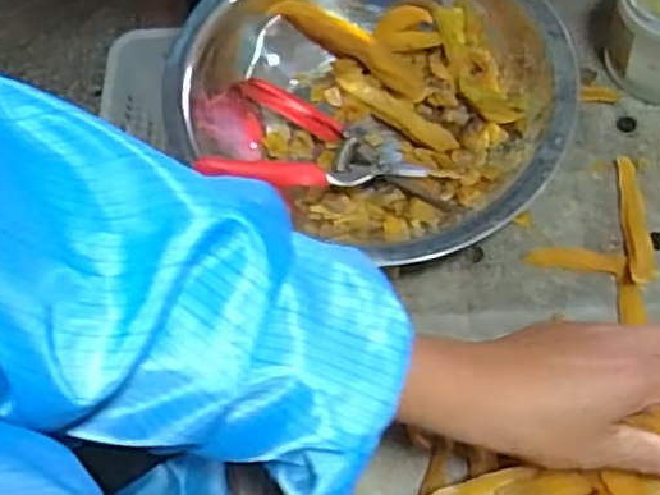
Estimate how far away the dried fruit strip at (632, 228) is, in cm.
57.4
